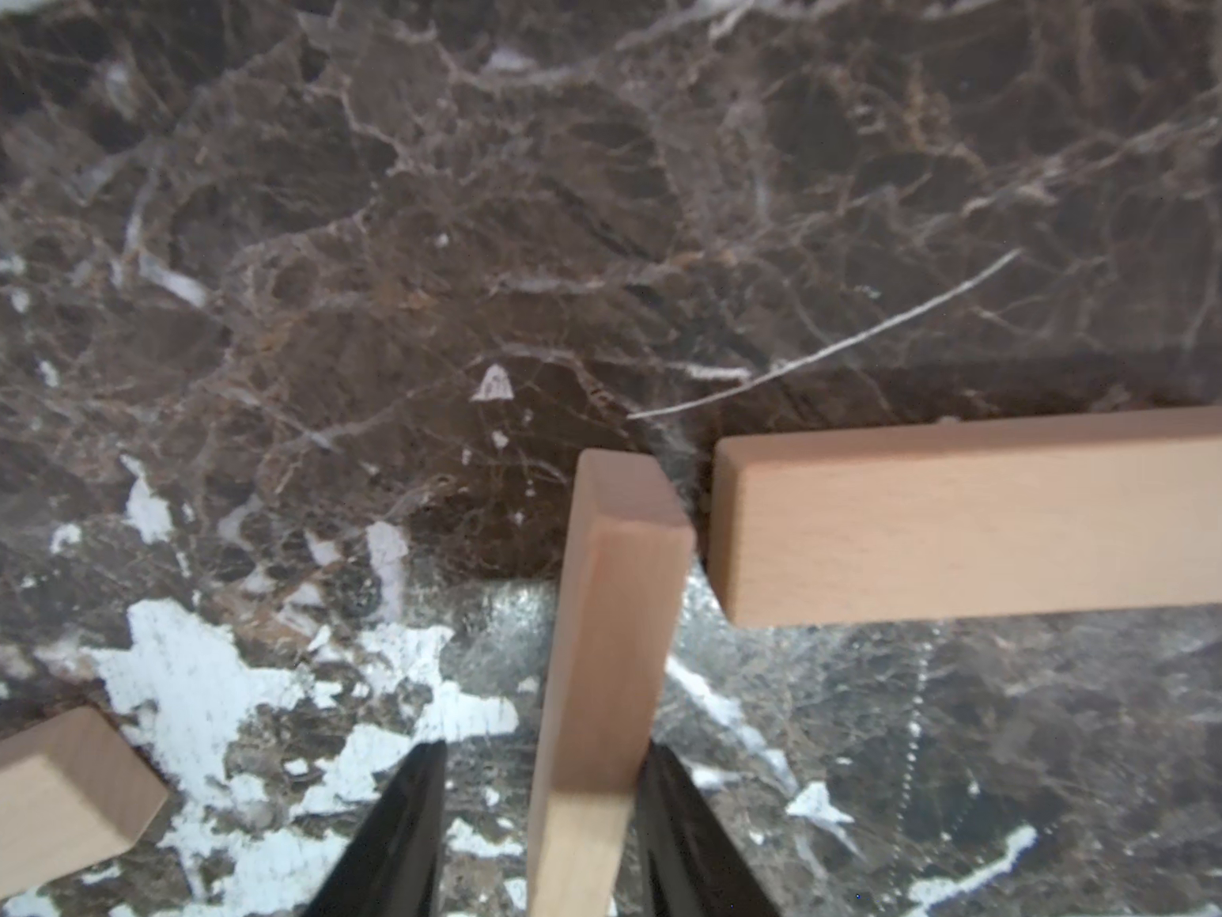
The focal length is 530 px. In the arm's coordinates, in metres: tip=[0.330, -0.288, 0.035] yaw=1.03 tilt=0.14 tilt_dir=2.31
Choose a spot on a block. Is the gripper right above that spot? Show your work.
Block: pixel (1125, 509)
Where the gripper would land: (543, 775)
Offset right in the image ≈ 0.094 m
Offset up in the image ≈ 0.046 m
Image right, in the arm's axes = (cos(yaw), sin(yaw)) = (cos(1.03), sin(1.03)) = (0.515, 0.857)
Image up, in the arm's axes = (-sin(yaw), cos(yaw)) = (-0.857, 0.515)
Move = offset right × image right + offset up × image up = 0.094 × (0.515, 0.857) + 0.046 × (-0.857, 0.515) = (0.009, 0.104) m
New position = tip + move = (0.330, -0.288) + (0.009, 0.104) = (0.339, -0.184) m
Length of the move = √(0.009² + 0.104²) = 0.104 m
Lined up (within 0.02 m)? 0.104 ≥ 0.02, so no
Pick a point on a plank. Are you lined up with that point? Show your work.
Plank: pixel (630, 545)
Where the gripper would land: (543, 775)
Offset right in the image ≈ 0.012 m
Offset up in the image ≈ 0.046 m
Image right, in the arm's axes = (cos(yaw), sin(yaw)) = (cos(1.03), sin(1.03)) = (0.515, 0.857)
Image up, in the arm's axes = (-sin(yaw), cos(yaw)) = (-0.857, 0.515)
Move = offset right × image right + offset up × image up = 0.012 × (0.515, 0.857) + 0.046 × (-0.857, 0.515) = (-0.033, 0.034) m
New position = tip + move = (0.330, -0.288) + (-0.033, 0.034) = (0.297, -0.254) m
Length of the move = √((-0.033)² + 0.034²) = 0.047 m
Lined up (within 0.02 m)? 0.047 ≥ 0.02, so no
